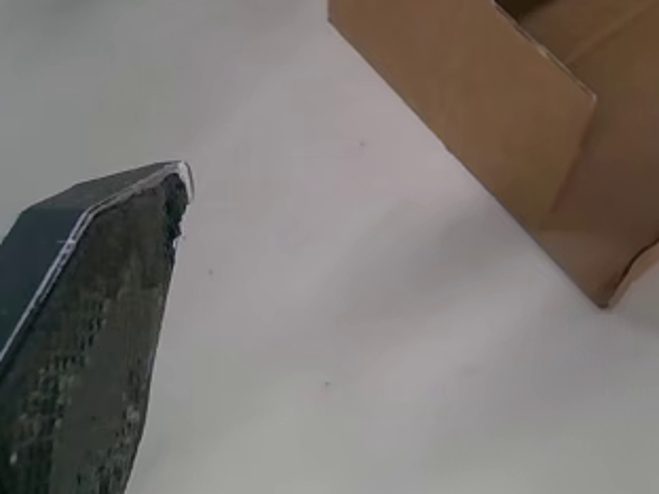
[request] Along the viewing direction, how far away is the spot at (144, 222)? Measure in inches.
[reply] 3.5 inches
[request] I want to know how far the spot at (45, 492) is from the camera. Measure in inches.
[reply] 2.8 inches
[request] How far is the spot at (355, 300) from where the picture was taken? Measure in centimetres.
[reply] 22.8 centimetres
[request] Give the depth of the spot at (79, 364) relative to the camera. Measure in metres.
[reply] 0.075 metres
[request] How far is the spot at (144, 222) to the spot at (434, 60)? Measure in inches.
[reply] 5.6 inches
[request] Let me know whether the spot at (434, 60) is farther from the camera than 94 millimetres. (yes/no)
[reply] Yes
